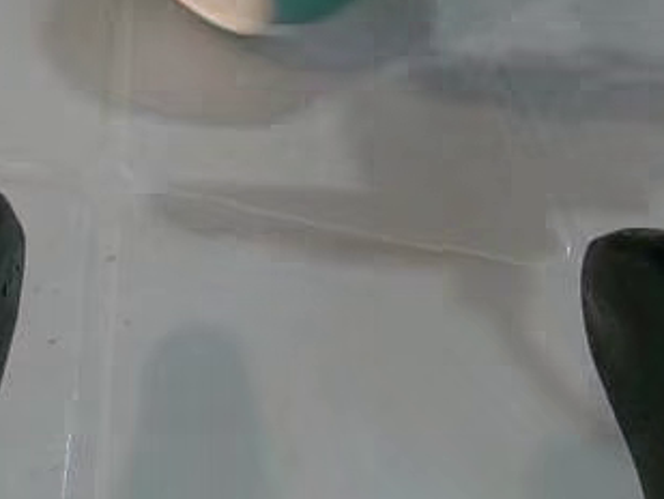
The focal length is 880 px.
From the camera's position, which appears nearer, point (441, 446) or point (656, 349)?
point (656, 349)

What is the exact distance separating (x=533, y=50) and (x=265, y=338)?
0.460ft

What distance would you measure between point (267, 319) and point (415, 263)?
3.8cm

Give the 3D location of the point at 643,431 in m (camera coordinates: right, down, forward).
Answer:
(0.031, 0.018, 0.093)

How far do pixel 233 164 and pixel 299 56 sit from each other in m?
0.049

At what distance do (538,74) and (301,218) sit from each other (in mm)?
99

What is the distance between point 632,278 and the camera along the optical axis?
98 mm

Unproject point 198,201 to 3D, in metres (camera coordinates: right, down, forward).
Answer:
(-0.030, -0.011, 0.188)

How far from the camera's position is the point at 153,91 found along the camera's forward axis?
0.691 feet

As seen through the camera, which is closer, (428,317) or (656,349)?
(656,349)

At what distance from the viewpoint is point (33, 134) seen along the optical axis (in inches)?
7.52

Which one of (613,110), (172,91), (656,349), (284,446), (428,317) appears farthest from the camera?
(613,110)

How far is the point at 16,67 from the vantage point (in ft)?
0.676

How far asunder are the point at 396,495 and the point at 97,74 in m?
0.125

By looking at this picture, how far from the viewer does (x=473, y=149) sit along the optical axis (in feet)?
0.727

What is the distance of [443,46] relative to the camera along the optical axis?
251mm

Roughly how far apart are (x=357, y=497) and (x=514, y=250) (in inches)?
2.92

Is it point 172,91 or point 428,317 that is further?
point 172,91

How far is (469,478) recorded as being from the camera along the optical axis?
15.8 cm

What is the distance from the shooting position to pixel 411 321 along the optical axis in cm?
17.9

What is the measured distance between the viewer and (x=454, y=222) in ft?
0.663

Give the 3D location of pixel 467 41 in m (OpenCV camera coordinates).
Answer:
(0.039, -0.061, 0.256)

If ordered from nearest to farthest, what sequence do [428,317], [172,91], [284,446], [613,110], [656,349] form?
[656,349]
[284,446]
[428,317]
[172,91]
[613,110]
